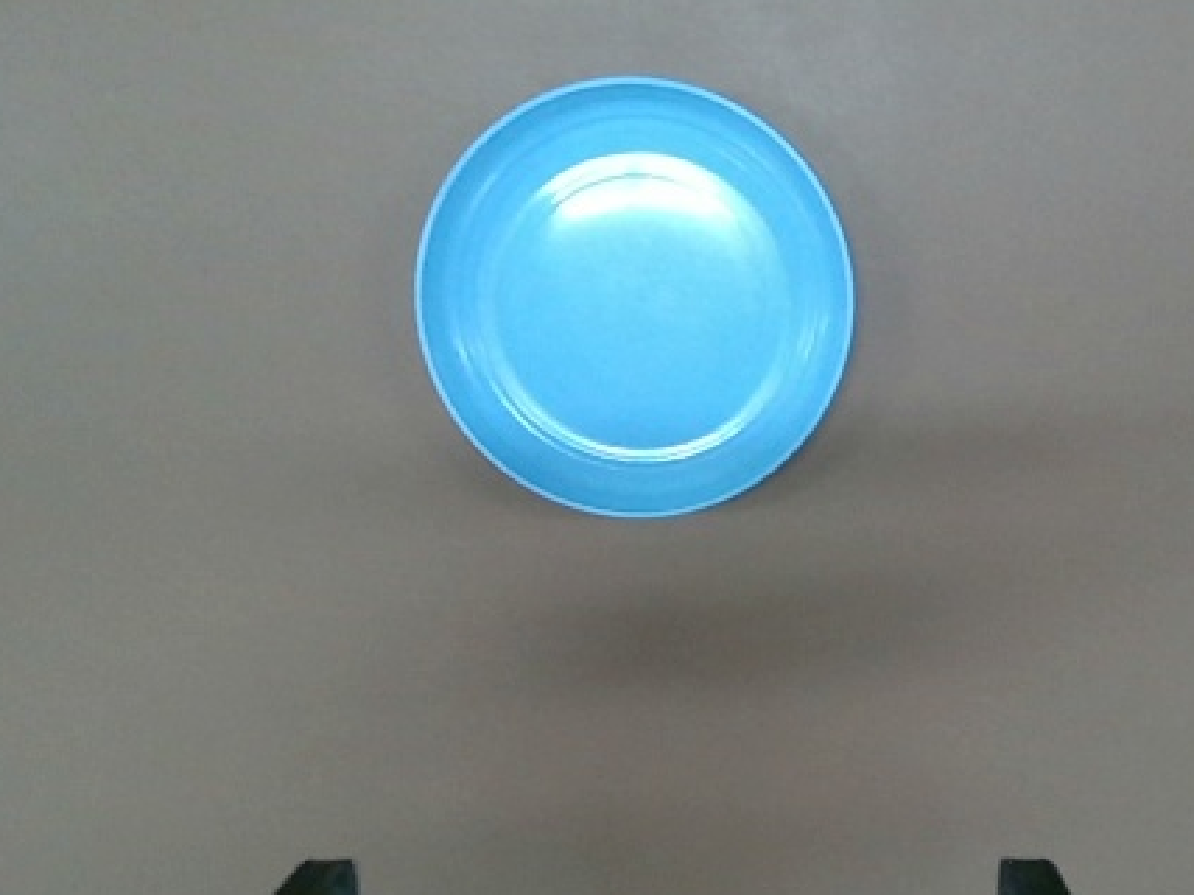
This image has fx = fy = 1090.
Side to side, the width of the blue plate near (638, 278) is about 20 centimeters.
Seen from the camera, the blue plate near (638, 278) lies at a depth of 50 centimeters.
